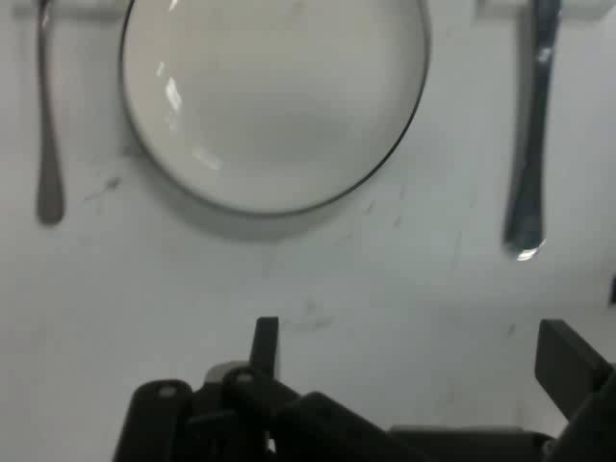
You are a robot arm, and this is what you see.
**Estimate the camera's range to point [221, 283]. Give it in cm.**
35.9 cm

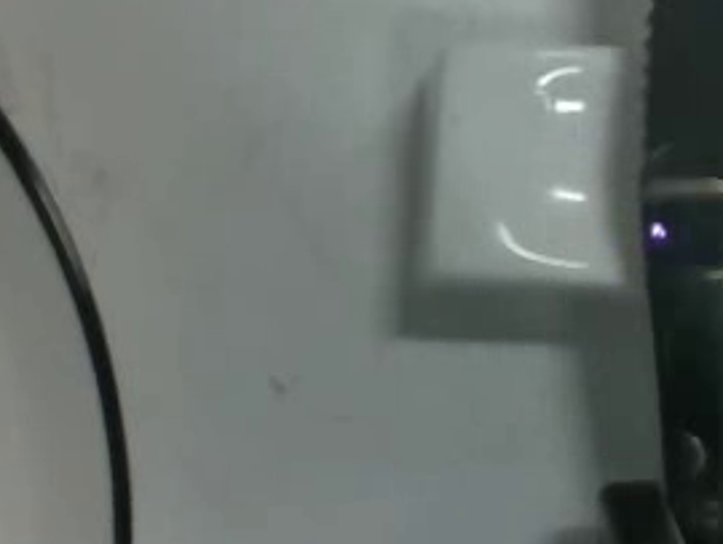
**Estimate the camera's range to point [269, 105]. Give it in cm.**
21.1 cm

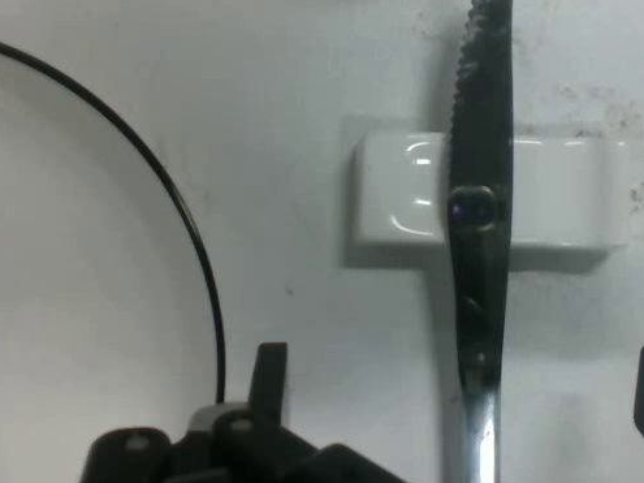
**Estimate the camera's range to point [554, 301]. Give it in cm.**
21.5 cm

